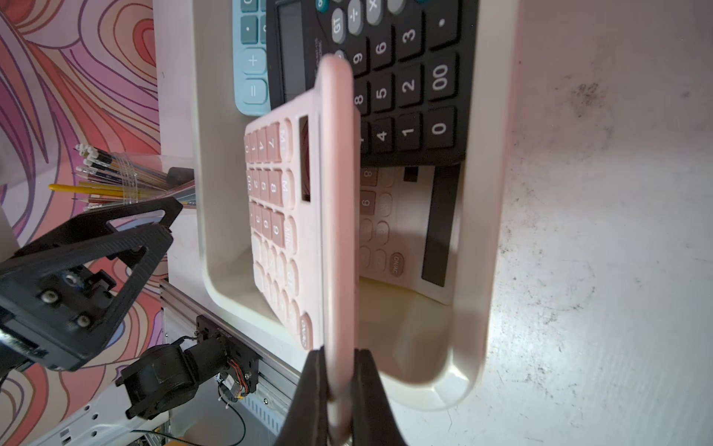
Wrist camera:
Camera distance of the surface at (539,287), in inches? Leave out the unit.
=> 7.9
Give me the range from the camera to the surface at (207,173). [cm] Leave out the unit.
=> 21.4
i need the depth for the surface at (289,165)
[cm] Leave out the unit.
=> 11.8
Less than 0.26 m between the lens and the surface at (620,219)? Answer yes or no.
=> yes
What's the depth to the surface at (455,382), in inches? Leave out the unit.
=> 4.0
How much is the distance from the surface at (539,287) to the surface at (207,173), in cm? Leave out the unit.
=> 29.0
